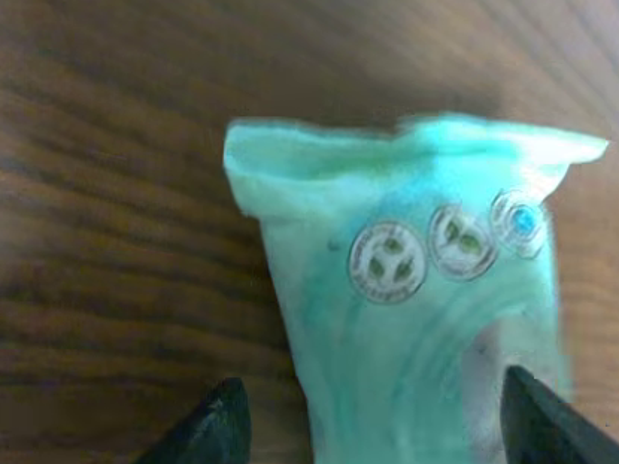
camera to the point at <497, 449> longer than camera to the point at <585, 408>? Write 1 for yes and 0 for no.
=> 0
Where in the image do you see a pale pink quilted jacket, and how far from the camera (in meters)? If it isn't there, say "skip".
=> skip
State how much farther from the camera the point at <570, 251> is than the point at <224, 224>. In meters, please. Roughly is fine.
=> 0.07 m
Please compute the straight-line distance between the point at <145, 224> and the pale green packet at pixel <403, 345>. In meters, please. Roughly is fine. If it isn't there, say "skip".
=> 0.05 m
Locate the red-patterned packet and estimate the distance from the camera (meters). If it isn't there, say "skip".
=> skip
